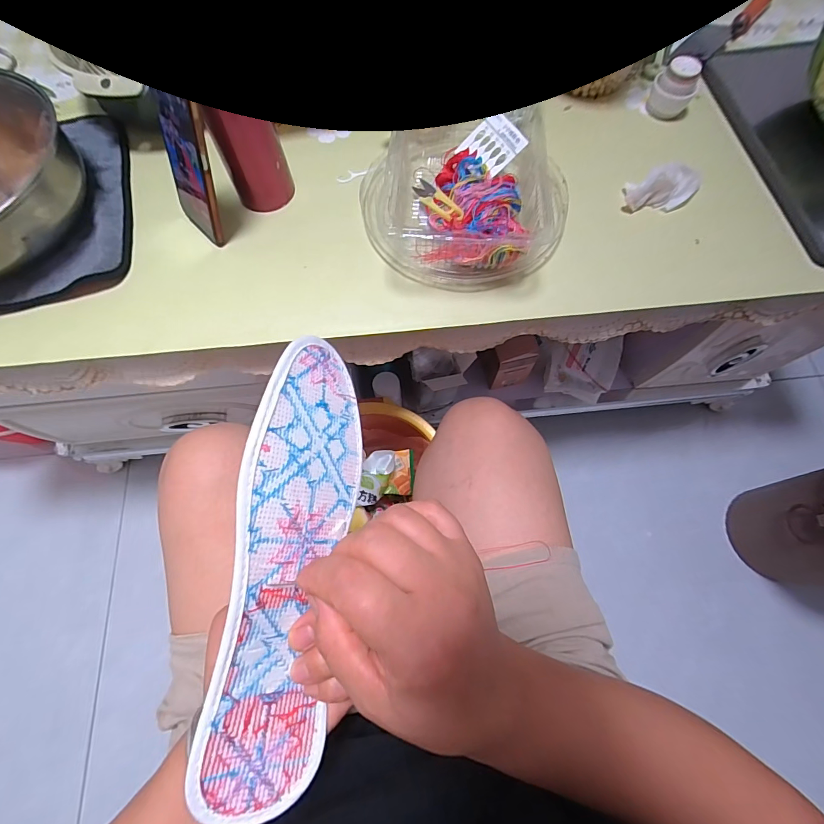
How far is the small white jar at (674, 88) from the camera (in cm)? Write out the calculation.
Endpoints: (693, 56), (655, 119)
Actual size: about 9.3 cm
Size in the image = sqrt((693 - 655)^2 + (119 - 56)^2) = 74 px
Focal length: about 400 px
Distance from the camera = focal length * actual size / size in the image = 400 * 9.3 / 74 = 50.3 cm
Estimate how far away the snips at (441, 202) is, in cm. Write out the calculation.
Endpoints: (418, 179), (462, 218)
Actual size: about 6.7 cm
Size in the image = sqrt((462 - 418)^2 + (218 - 179)^2) = 59 px
Distance from the camera = focal length * actual size / size in the image = 400 * 6.7 / 59 = 45.4 cm
